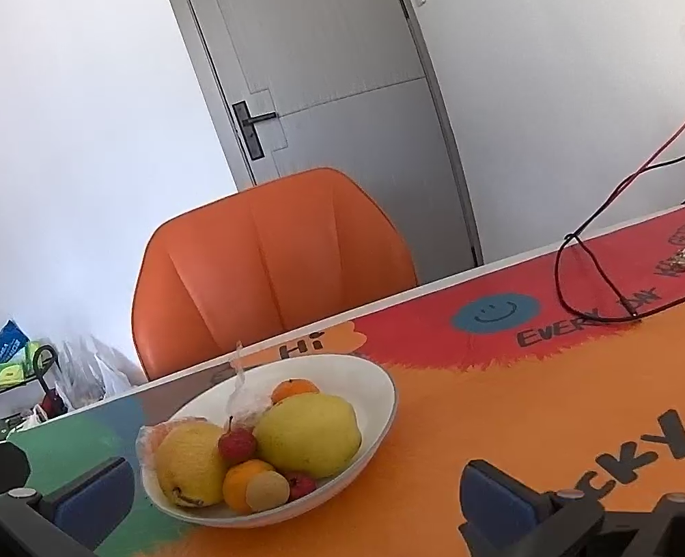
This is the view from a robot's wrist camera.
Input: Checking: how far is the spot at (x=486, y=331) from the spot at (x=247, y=76), in m?
Output: 1.7 meters.
Input: How far is it from the spot at (x=487, y=24) over to the spot at (x=79, y=517), in m?
Output: 1.6 meters.
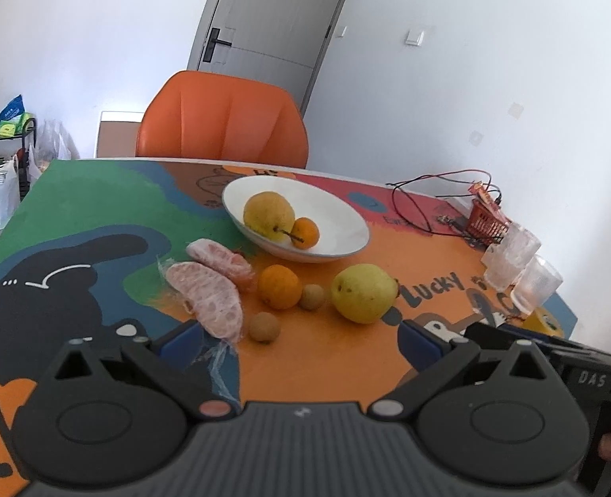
Input: Checking: how far is the spot at (x=433, y=93) from the spot at (x=463, y=191), in m?
Output: 0.5 meters.
Input: How far is it from the spot at (x=425, y=99) over to the spot at (x=103, y=338), in m?
Output: 1.4 meters.
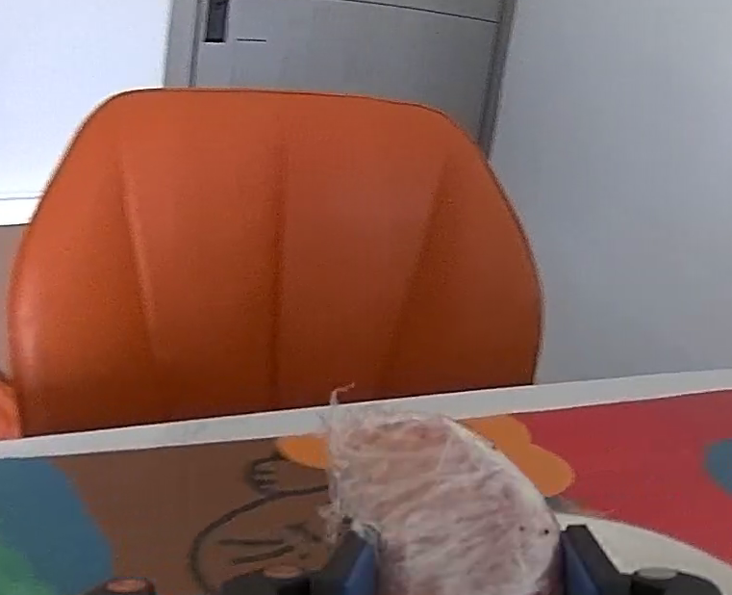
Input: Checking: how far is the spot at (x=206, y=24) from the spot at (x=27, y=176), in m?
Output: 0.6 meters.
Input: How far is it from the spot at (x=190, y=478) over to the spot at (x=390, y=312), in m?
Output: 0.3 meters.
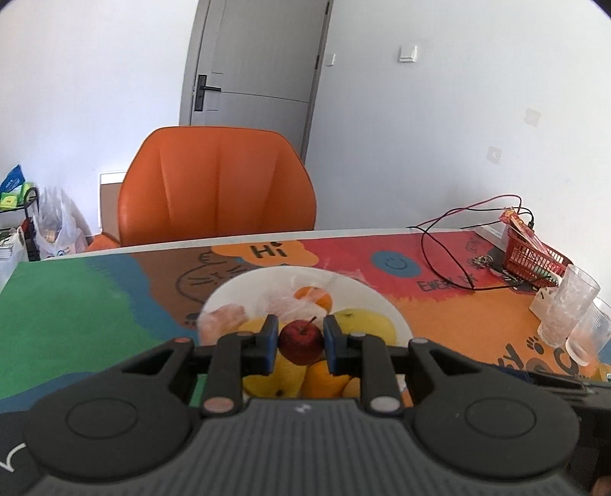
Input: Checking: how far is the spot at (x=220, y=83) from the spot at (x=372, y=95), in m?
Output: 0.9 meters.
Input: How far is it from the spot at (x=394, y=255) over to the spot at (x=286, y=116), in m?
Output: 1.6 meters.
